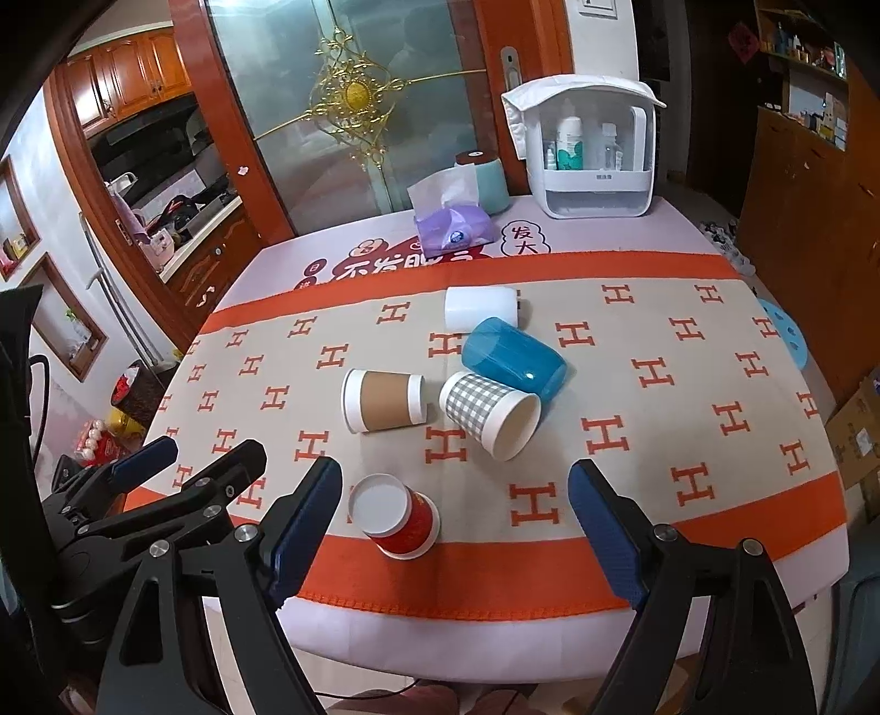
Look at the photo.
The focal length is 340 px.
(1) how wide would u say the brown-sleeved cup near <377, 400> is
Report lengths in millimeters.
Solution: 64 mm
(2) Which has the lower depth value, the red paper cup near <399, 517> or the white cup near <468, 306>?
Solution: the red paper cup
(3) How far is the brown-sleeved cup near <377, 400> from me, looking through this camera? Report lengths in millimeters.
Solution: 358 mm
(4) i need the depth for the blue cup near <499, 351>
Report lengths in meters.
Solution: 0.369 m
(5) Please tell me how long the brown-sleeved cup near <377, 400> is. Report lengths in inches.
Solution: 3.6 in
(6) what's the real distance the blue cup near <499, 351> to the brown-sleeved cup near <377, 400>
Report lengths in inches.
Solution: 5.6 in
